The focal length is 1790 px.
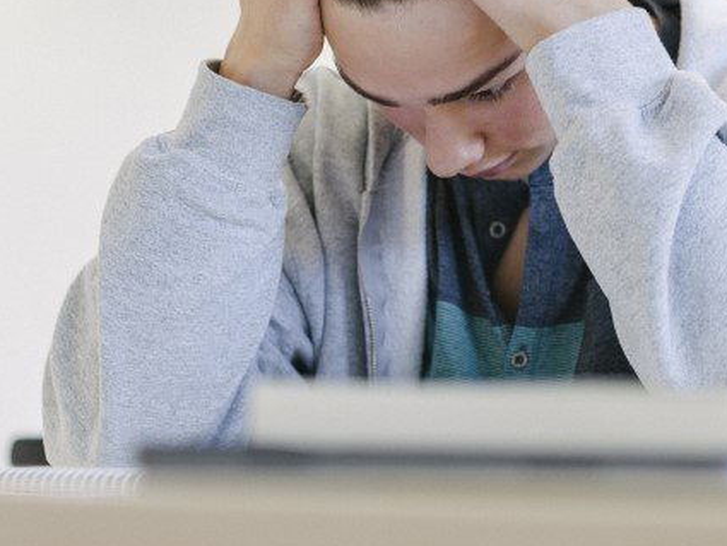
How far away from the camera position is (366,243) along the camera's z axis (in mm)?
1201

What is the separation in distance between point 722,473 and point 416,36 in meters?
0.62

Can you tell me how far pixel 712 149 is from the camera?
0.89 metres

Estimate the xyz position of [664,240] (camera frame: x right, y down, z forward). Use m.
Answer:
(0.15, -0.02, 0.88)

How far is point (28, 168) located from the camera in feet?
13.9

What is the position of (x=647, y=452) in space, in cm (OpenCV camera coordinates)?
(6, 4, 40)

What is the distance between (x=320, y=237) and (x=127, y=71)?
3273mm

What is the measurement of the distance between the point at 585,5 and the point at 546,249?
237mm

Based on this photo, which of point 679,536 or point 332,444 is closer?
point 679,536

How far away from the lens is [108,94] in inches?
173

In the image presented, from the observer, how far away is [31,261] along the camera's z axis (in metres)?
4.25

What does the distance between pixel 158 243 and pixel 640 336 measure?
30 cm

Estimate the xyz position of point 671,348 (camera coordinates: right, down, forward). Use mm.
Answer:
(156, 38, 905)

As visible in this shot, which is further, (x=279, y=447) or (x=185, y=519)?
(x=279, y=447)

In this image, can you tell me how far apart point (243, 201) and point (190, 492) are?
639 millimetres

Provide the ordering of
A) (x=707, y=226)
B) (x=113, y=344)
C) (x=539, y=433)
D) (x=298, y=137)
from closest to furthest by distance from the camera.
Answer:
(x=539, y=433) < (x=707, y=226) < (x=113, y=344) < (x=298, y=137)

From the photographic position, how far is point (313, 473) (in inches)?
16.9

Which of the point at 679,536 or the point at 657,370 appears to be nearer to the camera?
the point at 679,536

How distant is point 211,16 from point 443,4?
3.66 meters

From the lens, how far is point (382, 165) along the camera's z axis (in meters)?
1.22

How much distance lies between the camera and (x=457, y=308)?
118cm

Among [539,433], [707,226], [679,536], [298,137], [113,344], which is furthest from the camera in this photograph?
[298,137]

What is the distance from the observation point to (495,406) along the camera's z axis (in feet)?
1.37
